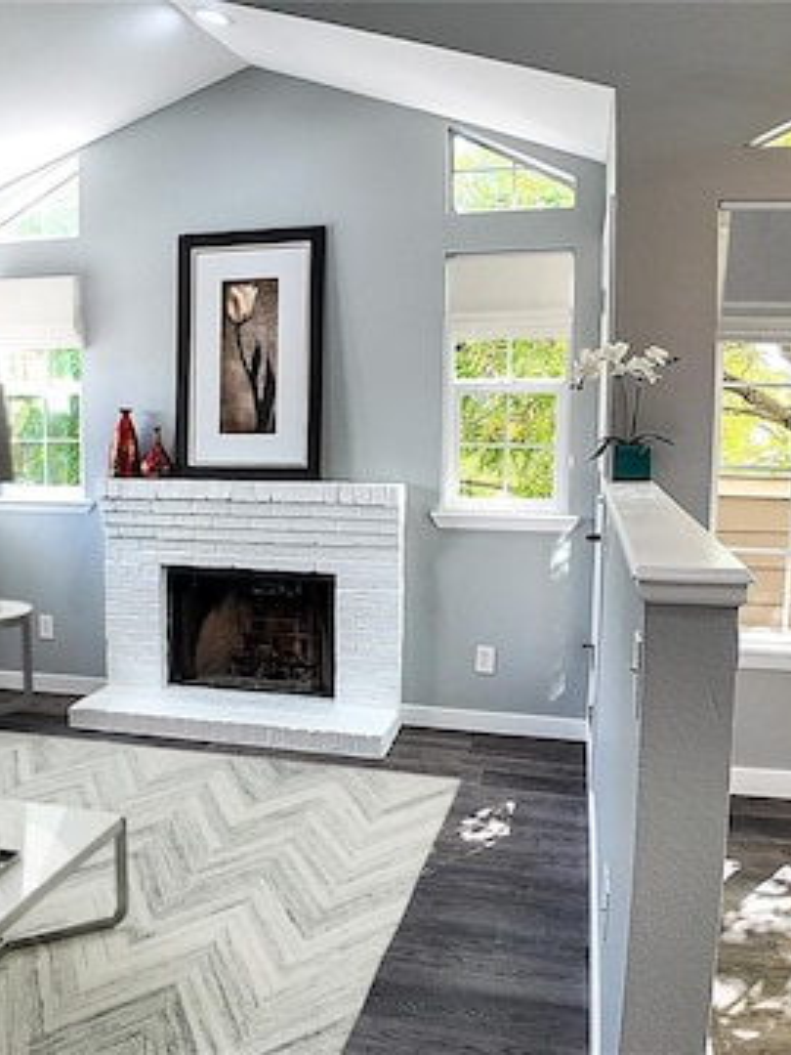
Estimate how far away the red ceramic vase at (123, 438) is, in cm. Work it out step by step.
Opposite edges: (125, 407), (125, 477)
True span ≈ 33.6 cm
Span in pixels = 477 - 407 = 70 px
Focal length ≈ 1100 px
Distance = focal length * true span / span in pixels = 1100 * 33.6 / 70 = 528.0 cm
